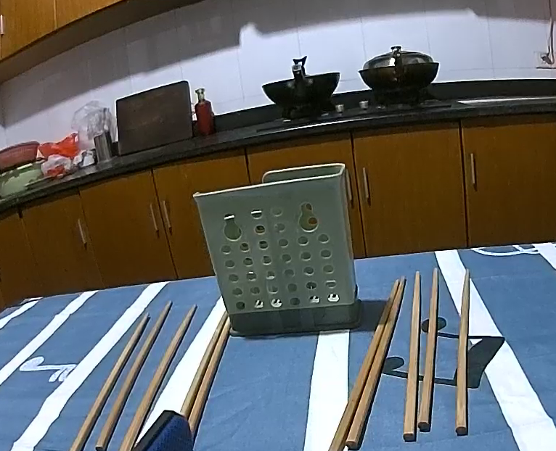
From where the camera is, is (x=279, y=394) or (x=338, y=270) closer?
(x=279, y=394)

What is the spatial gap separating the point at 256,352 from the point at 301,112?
59.23 inches

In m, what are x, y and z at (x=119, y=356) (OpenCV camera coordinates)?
(-0.175, 0.132, 0.445)

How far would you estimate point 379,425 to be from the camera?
0.270 meters

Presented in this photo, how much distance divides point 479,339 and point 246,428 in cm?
20.6

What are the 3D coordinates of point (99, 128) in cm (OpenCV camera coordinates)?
(-98.3, -53.4, 225.8)

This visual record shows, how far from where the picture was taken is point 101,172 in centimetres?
177.0

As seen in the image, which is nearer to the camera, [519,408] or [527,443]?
[527,443]

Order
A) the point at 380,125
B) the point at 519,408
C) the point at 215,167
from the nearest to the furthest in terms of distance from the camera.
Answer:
1. the point at 519,408
2. the point at 380,125
3. the point at 215,167

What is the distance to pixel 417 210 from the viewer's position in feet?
5.154

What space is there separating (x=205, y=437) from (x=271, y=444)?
0.053m

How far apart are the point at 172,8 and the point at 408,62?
1.255 m

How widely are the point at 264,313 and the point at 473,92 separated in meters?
1.906

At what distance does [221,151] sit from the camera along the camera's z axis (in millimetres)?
1647

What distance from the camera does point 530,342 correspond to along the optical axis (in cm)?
31.8

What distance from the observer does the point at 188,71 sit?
2.179 meters

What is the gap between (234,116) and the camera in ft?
7.151

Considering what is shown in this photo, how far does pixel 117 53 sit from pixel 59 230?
1.008 meters

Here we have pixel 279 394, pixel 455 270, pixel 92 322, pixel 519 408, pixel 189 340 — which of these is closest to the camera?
pixel 519 408

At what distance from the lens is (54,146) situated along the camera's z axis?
2289mm

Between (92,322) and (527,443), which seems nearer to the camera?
(527,443)

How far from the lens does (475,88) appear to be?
192.2cm

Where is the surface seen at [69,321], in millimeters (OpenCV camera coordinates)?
(-299, 122, 572)
